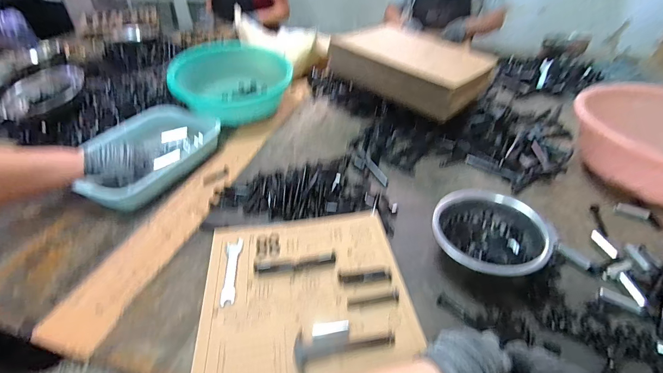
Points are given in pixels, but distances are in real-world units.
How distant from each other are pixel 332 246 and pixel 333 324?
5.69 inches

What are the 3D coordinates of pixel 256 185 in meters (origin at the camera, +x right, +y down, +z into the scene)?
(-0.162, -0.002, 0.671)

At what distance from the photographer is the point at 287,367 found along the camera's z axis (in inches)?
15.51

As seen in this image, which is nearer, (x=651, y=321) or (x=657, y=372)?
(x=657, y=372)

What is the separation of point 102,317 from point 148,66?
119.0cm

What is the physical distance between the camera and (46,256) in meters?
0.561

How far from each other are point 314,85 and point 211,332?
0.899 meters

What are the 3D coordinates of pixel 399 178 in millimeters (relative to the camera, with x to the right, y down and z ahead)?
(158, -20, 722)

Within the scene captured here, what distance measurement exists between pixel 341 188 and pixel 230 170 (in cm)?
27.5

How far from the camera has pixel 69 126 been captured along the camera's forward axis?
87.4 cm

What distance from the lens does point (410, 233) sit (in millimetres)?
594

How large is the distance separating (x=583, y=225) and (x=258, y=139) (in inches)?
29.62

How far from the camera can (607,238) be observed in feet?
1.849

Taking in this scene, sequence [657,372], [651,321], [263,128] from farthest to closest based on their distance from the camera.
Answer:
1. [263,128]
2. [651,321]
3. [657,372]

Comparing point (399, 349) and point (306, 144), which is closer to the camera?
point (399, 349)

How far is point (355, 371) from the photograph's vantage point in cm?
39.2

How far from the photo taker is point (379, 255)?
1.698ft

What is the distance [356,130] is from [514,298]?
568mm

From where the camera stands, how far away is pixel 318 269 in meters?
0.504

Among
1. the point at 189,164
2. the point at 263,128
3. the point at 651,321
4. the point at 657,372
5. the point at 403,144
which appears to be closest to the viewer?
the point at 657,372

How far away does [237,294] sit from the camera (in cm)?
47.3

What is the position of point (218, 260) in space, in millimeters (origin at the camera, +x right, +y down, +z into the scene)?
(-187, 122, 515)

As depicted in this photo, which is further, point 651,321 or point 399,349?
point 651,321
